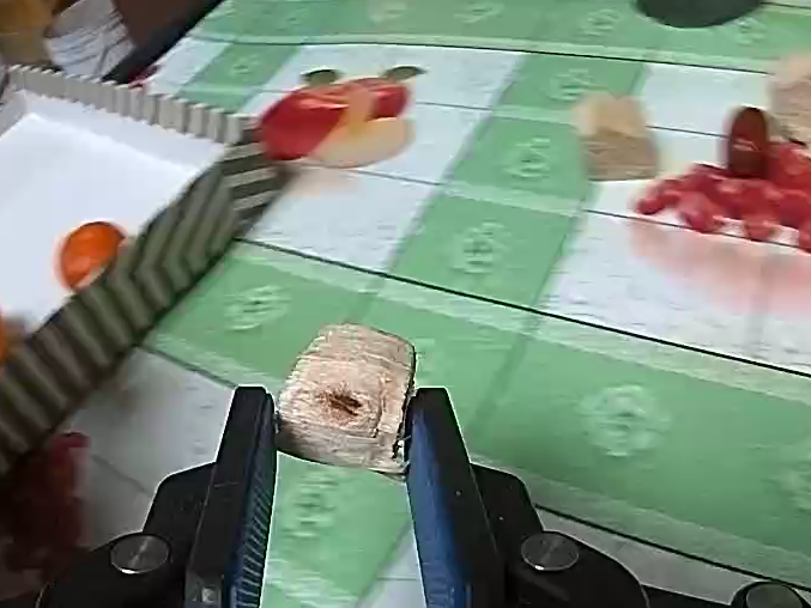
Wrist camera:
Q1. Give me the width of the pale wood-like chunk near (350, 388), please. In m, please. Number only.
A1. 0.019

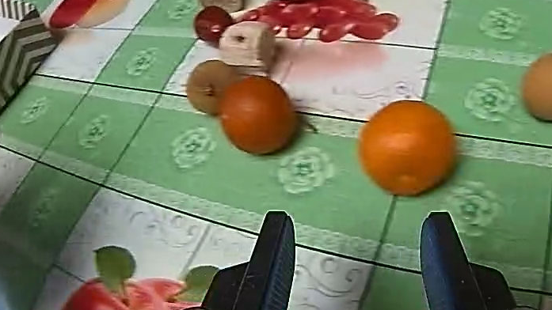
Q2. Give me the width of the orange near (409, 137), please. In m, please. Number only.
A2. 0.033

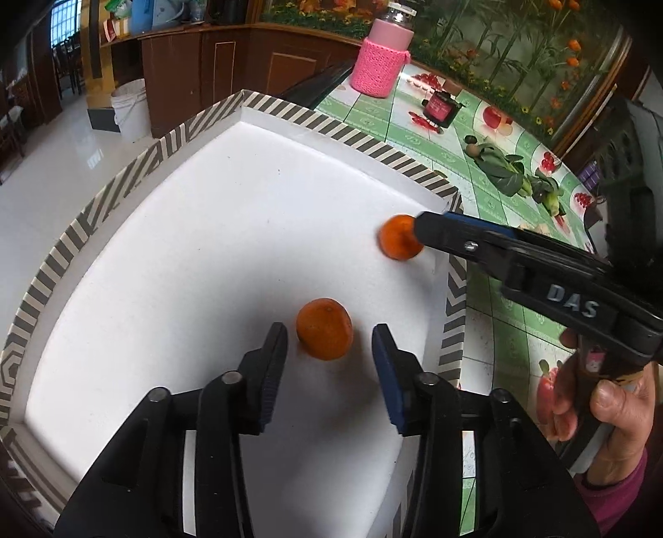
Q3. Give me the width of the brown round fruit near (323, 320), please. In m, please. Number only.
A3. 0.027

